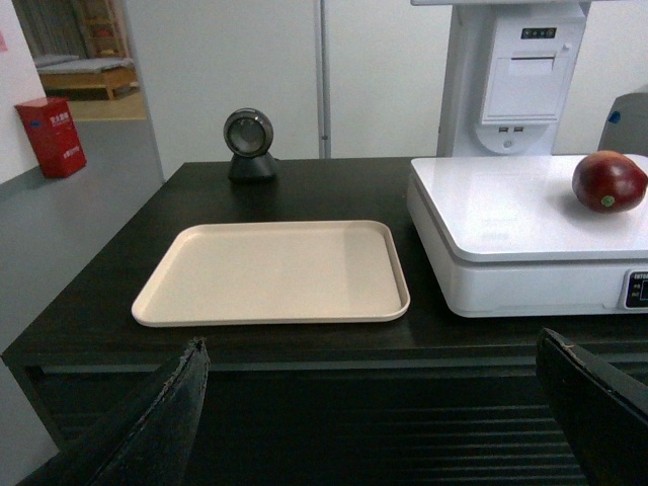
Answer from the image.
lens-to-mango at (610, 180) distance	411 mm
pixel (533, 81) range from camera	597 mm
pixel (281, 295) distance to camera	475 mm
